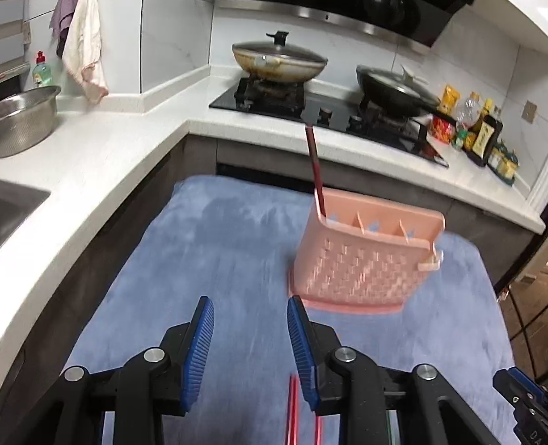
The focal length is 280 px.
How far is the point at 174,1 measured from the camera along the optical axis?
1.910 ft

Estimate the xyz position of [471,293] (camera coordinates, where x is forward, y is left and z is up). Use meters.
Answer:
(0.426, -0.394, -0.133)

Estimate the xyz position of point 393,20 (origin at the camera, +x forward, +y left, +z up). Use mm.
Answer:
(771, -477, 771)

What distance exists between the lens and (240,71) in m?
1.07

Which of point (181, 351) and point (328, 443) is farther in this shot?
point (328, 443)

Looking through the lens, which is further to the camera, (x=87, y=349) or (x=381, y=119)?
(x=381, y=119)

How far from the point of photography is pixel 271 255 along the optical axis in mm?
420

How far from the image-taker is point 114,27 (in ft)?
1.58

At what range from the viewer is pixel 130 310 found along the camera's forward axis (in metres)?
0.30

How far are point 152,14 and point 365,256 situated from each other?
74.1cm

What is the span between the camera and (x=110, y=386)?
6.0 cm

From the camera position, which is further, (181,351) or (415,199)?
(415,199)

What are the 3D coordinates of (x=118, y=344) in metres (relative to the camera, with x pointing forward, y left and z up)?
(0.266, 0.183, -0.146)

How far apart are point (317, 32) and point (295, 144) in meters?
0.67

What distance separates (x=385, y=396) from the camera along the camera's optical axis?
64 millimetres

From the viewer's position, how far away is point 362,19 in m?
0.81

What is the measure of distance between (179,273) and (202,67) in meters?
0.96

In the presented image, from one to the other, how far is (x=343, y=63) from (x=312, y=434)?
47.89 inches

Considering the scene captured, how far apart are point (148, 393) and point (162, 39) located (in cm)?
84.5

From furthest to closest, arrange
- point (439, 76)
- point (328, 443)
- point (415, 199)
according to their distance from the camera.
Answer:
point (439, 76) → point (415, 199) → point (328, 443)

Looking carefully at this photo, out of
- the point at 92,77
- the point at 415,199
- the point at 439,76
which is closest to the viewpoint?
the point at 92,77

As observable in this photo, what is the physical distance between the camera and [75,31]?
432 mm

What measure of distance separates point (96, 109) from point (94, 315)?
62.7 centimetres
